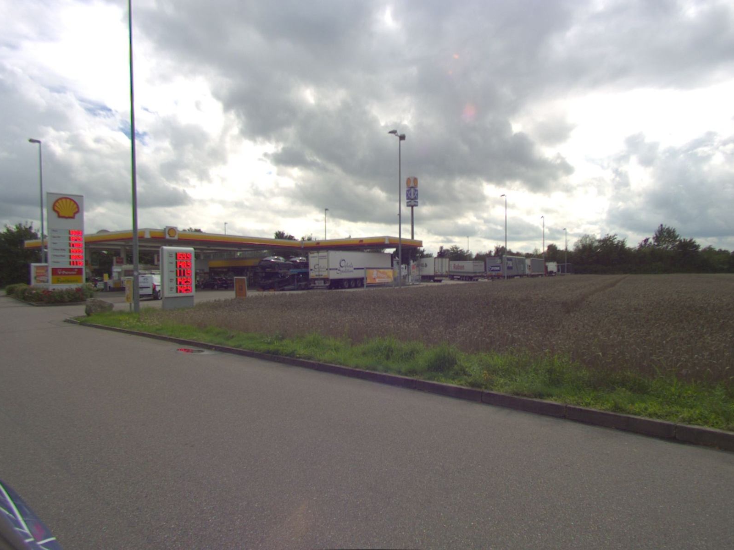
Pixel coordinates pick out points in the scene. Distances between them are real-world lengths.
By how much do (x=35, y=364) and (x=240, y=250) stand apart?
51879 mm

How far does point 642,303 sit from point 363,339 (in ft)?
26.9

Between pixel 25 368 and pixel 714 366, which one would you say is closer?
pixel 714 366

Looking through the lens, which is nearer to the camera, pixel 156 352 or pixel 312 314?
pixel 156 352

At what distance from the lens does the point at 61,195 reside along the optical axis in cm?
3070

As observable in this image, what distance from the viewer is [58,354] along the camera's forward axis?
9451 millimetres

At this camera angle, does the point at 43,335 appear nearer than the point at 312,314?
No

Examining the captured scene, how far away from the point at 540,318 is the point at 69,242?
32.2m

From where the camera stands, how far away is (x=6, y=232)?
228ft

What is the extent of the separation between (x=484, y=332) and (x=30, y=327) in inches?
595

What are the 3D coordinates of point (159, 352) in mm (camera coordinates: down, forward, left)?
(1570, 9612, 4323)

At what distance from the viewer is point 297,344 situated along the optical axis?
8.29 m

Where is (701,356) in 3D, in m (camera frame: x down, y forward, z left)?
(0.98, 5.59, -4.12)

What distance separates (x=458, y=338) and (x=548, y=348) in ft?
7.32

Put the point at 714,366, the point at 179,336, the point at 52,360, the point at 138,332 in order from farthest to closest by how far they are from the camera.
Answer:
the point at 138,332 > the point at 179,336 > the point at 52,360 > the point at 714,366

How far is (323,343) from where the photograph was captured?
8789mm

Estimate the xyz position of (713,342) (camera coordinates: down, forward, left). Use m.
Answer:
(0.82, 5.73, -4.37)

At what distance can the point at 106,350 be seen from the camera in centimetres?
1012

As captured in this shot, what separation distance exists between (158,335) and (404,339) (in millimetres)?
6843

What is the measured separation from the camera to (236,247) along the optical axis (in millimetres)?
53779

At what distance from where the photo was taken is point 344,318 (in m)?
10.5

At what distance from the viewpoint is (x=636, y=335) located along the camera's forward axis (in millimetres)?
6748

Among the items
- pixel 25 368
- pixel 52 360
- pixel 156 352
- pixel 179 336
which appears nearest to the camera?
pixel 25 368
